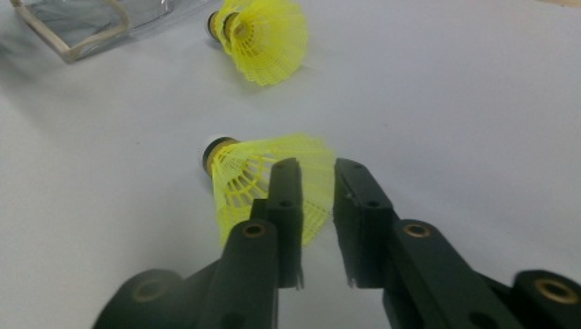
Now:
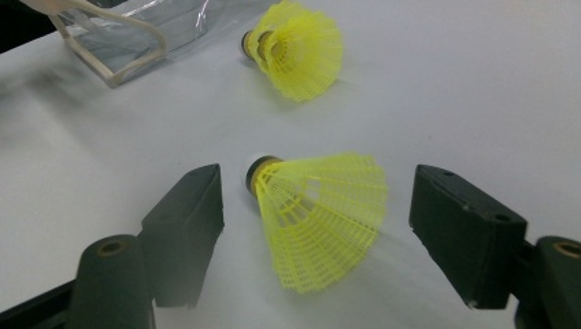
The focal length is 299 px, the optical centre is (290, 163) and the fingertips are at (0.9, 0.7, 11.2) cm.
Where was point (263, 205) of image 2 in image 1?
[216, 184]
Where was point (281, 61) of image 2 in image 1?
[247, 44]
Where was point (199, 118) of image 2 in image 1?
[160, 98]
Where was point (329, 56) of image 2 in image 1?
[294, 42]
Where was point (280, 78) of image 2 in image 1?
[244, 61]
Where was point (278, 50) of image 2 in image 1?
[245, 33]
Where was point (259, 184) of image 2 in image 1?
[214, 164]
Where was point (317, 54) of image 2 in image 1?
[282, 39]
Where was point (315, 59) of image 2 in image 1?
[281, 44]
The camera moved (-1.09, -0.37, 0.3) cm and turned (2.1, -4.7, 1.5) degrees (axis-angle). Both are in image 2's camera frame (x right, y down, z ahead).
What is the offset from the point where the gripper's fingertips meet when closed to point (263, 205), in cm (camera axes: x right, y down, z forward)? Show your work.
In image 1: (216, 184)
Lens distortion: small
Corrected for the turn = (216, 184) rotated by (-2.1, 4.7, -1.5) degrees = (242, 196)
Disparity in x = 242 - 263 = -21 px
Pixels from centre = 242 - 290 = -48 px
Depth = (focal length * move right - pixels from centre * move ahead) / disparity = (299 * (-1.09) - (-48) * 0.3) / (-21) = (-325.91 - (-14.4)) / (-21) = -311.51 / (-21) = 14.8 cm
Right of the camera = (x - centre x) * depth / focal length = (263 - 290) * 14.8 / 299 = -1.3 cm
Down from the camera = (y - centre y) * depth / focal length = (205 - 163) * 14.8 / 299 = 2.1 cm
Offset = (right, down, depth) - fingertips = (-1.3, 2.1, 14.8) - (0.9, 0.7, 11.2) = (-2.2, 1.4, 3.6) cm
Is that point where the fingertips would close? no
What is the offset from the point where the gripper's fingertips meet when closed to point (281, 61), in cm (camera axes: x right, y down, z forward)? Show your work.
In image 1: (247, 44)
Lens distortion: small
Corrected for the turn = (247, 44) rotated by (-2.1, 4.7, -1.5) degrees = (269, 58)
Disparity in x = 269 - 281 = -12 px
Pixels from centre = 269 - 290 = -21 px
Depth = (focal length * move right - pixels from centre * move ahead) / disparity = (299 * (-1.09) - (-21) * 0.3) / (-12) = (-325.91 - (-6.3)) / (-12) = -319.61 / (-12) = 26.6 cm
Right of the camera = (x - centre x) * depth / focal length = (281 - 290) * 26.6 / 299 = -0.8 cm
Down from the camera = (y - centre y) * depth / focal length = (61 - 163) * 26.6 / 299 = -9.1 cm
Offset = (right, down, depth) - fingertips = (-0.8, -9.1, 26.6) - (0.9, 0.7, 11.2) = (-1.7, -9.8, 15.4) cm
Is that point where the fingertips would close? no
